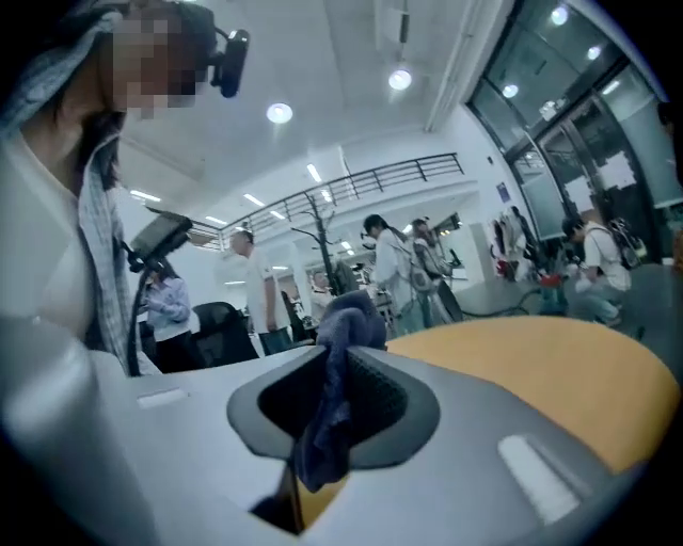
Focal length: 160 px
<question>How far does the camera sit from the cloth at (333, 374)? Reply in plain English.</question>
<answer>In camera coordinates, the cloth at (333, 374) has a depth of 0.093 meters.</answer>
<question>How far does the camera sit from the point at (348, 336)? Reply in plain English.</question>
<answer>In camera coordinates, the point at (348, 336) has a depth of 0.103 meters.</answer>
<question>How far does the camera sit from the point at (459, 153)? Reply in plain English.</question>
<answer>In camera coordinates, the point at (459, 153) has a depth of 1.927 meters.</answer>
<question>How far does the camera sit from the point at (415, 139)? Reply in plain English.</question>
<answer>In camera coordinates, the point at (415, 139) has a depth of 2.163 meters.</answer>
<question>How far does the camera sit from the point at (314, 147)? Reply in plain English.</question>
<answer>In camera coordinates, the point at (314, 147) has a depth of 2.316 meters.</answer>
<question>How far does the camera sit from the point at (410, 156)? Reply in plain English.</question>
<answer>In camera coordinates, the point at (410, 156) has a depth of 2.240 meters.</answer>
